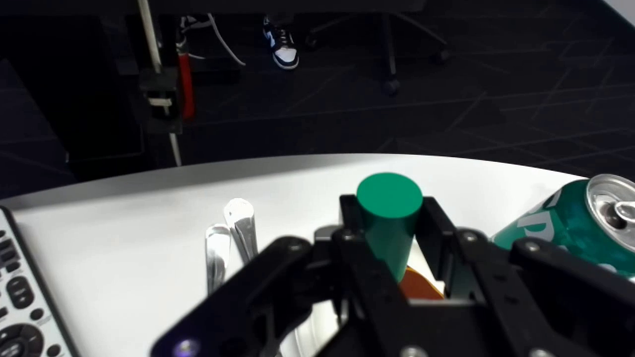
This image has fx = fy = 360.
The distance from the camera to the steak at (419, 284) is 279 mm.
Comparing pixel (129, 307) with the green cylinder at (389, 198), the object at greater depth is pixel (129, 307).
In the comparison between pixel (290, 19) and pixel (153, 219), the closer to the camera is pixel (153, 219).
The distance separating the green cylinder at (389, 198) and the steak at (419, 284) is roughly 146 mm.
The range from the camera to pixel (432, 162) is 370 mm.
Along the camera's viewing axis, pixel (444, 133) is 1528 mm out.
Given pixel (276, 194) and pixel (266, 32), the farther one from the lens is pixel (266, 32).
